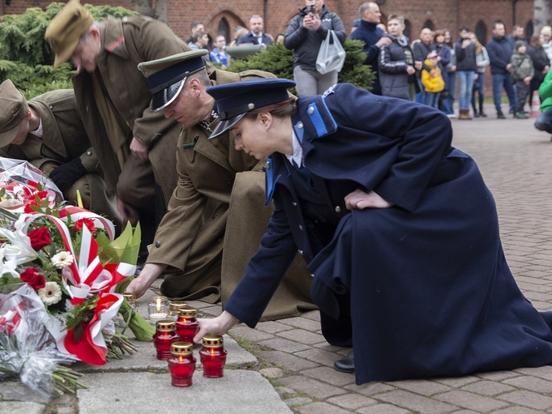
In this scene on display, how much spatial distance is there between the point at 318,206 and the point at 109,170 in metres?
2.69

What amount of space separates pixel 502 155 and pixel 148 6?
1168cm

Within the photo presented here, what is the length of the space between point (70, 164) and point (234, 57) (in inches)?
309

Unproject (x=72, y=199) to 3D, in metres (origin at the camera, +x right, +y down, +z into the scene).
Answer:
(-1.38, -0.05, 6.31)

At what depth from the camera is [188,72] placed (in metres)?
4.75

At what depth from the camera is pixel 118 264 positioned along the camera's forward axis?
4.05 metres

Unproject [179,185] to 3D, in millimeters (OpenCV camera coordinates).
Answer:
(-550, -120, 5300)

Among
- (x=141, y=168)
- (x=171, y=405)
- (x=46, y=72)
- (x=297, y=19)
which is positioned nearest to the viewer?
(x=171, y=405)

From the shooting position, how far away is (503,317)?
3834mm

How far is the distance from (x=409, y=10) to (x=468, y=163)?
95.7 ft

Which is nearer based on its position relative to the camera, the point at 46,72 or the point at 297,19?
the point at 46,72

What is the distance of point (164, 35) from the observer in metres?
5.73

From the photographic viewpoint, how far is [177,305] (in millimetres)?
4309

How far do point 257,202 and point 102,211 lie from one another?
186cm

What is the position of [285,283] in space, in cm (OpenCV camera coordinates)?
(5, 40, 494)

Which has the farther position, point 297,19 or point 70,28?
point 297,19

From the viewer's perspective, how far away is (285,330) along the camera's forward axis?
4.56 m

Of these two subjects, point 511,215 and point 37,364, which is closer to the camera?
point 37,364

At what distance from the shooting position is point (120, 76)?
5777 mm

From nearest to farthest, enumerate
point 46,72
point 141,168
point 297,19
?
1. point 141,168
2. point 46,72
3. point 297,19

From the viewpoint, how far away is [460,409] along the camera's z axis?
331cm

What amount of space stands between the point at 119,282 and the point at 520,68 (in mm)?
16815

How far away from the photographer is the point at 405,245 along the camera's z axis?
3590 millimetres
